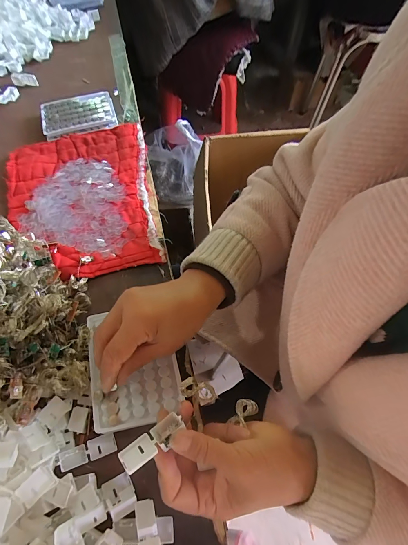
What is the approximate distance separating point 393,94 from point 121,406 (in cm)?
31.6

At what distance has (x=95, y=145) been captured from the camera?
51.2 cm

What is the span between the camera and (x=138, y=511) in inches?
8.71

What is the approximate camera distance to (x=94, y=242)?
0.397 m

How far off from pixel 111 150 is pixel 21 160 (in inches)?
5.86

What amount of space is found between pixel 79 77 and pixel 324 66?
1.399 m

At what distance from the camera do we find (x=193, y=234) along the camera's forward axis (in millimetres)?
951

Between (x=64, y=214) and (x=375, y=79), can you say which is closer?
(x=375, y=79)

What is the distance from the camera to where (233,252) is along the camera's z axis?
298 mm

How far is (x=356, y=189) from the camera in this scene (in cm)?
22.0

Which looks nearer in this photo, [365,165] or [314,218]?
[365,165]

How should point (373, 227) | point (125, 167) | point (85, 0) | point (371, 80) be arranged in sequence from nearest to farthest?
point (373, 227)
point (371, 80)
point (125, 167)
point (85, 0)

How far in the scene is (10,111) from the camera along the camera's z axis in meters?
0.587

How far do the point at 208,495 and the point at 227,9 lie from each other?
1453 mm

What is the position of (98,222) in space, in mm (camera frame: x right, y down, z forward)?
(-158, -70, 419)

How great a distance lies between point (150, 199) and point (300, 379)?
0.338m

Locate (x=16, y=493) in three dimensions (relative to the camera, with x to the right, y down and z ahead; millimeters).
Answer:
(-161, 190, 204)

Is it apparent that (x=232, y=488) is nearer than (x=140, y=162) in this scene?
Yes

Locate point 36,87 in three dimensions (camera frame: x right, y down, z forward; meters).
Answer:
(-0.361, -0.387, 0.631)

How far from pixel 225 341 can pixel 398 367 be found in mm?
258

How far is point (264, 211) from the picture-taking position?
0.339 meters

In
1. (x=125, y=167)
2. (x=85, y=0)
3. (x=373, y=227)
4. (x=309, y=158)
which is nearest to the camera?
(x=373, y=227)

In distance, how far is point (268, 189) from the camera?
35.1 cm
